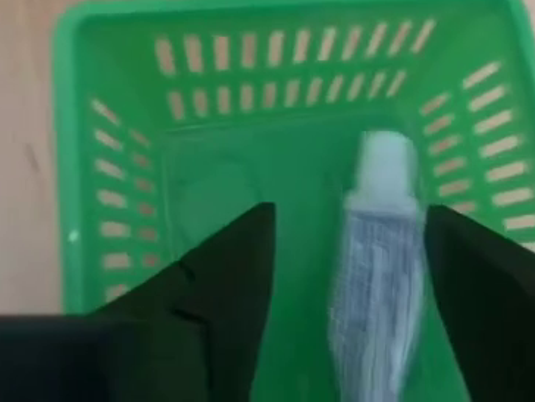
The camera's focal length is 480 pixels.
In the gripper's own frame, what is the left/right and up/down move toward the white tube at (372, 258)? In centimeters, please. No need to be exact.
Right 1 centimeter, down 2 centimeters
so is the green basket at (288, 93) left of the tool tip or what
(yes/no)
Yes
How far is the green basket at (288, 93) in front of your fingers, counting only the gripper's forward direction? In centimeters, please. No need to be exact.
4 centimeters
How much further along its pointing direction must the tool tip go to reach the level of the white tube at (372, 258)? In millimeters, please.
14 millimeters
